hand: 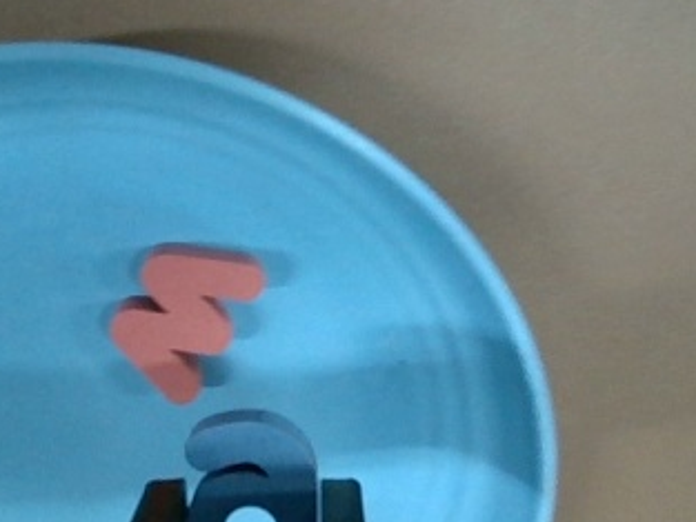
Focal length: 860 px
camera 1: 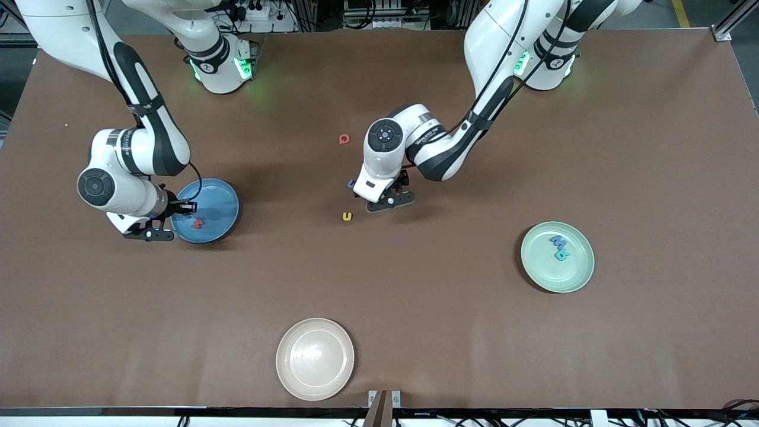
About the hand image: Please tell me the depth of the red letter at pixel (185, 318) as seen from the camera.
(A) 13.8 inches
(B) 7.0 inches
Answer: B
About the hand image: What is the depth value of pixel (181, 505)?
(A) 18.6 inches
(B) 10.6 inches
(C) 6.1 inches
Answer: C
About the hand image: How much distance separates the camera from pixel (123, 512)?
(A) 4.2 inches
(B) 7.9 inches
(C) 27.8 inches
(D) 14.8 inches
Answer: B
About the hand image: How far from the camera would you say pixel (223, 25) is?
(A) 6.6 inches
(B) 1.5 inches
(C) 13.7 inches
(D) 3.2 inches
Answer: A
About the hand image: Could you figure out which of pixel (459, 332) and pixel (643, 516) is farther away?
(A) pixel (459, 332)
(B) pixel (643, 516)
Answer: B
